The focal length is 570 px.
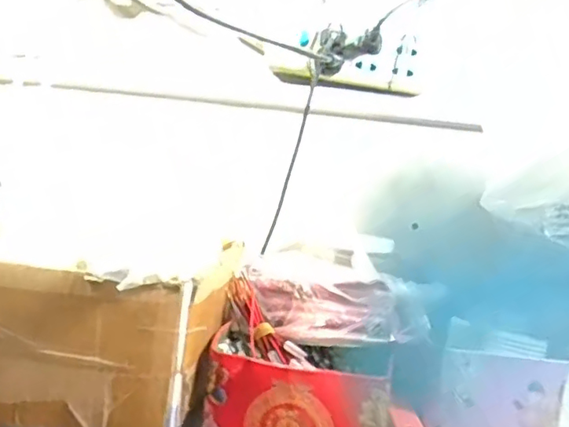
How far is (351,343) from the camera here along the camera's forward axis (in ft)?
1.466

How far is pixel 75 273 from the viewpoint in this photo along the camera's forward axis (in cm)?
36.4

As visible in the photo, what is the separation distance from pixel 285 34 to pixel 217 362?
0.407m

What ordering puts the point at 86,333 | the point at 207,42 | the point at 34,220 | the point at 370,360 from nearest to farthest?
the point at 86,333 → the point at 370,360 → the point at 34,220 → the point at 207,42

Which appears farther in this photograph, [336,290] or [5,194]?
[5,194]

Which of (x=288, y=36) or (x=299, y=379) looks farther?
(x=288, y=36)

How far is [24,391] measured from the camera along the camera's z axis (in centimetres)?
36.8

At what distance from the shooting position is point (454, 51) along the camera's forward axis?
0.626m

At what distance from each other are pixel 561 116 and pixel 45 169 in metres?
0.536

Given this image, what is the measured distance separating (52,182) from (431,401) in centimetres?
45.2

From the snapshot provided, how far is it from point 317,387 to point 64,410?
0.165m

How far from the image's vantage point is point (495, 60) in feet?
1.955

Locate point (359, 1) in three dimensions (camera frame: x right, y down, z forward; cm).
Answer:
(8.9, -25.1, 67.6)

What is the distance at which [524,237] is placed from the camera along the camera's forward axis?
0.602 metres

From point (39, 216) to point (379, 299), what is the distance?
0.378 m

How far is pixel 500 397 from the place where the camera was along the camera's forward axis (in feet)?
1.551

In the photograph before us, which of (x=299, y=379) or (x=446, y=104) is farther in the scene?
(x=446, y=104)

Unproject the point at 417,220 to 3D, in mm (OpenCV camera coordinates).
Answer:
(163, 9, 701)

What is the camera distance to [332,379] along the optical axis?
0.379m

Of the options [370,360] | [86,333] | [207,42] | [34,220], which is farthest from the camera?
[207,42]

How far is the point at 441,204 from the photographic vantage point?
2.241ft

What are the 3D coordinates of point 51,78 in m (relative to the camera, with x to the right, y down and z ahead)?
(-0.273, -0.158, 0.669)

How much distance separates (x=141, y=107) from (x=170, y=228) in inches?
6.15
